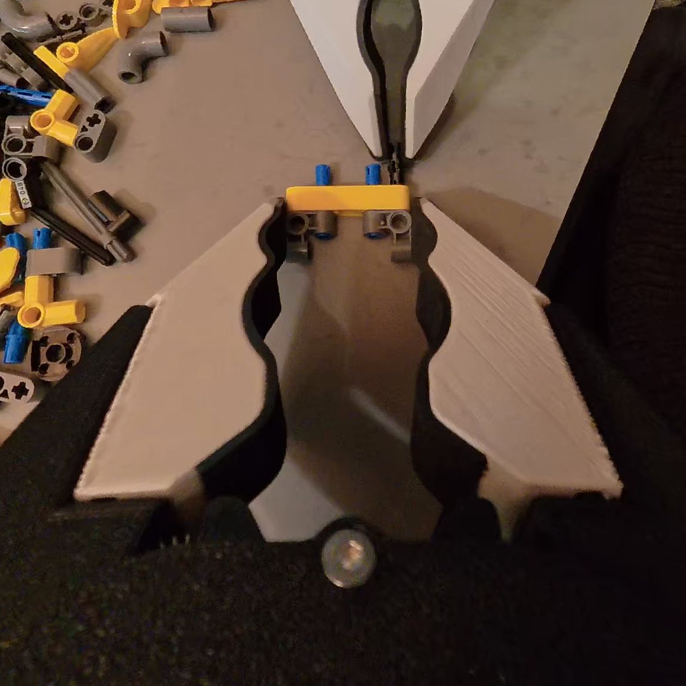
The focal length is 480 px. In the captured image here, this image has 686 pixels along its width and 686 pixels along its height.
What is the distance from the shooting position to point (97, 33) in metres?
0.147

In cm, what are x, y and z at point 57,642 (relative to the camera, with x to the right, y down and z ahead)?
(-2.7, 2.7, 5.2)

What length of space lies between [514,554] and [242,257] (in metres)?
0.077

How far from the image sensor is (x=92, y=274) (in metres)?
0.151

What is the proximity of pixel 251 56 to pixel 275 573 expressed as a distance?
0.160 meters

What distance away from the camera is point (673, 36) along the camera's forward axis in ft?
0.810

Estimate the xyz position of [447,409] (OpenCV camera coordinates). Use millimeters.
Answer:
(16, 9, 76)

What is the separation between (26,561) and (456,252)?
3.53 inches

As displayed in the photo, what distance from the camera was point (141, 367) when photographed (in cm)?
8.2

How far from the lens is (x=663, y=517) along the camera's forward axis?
0.064 metres

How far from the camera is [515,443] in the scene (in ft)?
0.235

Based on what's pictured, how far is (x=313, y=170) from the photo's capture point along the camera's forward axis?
0.495ft

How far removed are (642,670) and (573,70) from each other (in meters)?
0.169

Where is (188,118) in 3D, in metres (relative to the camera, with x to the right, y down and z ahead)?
(-0.053, -0.078, 0.152)

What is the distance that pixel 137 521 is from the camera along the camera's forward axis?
6.5 centimetres

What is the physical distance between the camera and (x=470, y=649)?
0.052 meters
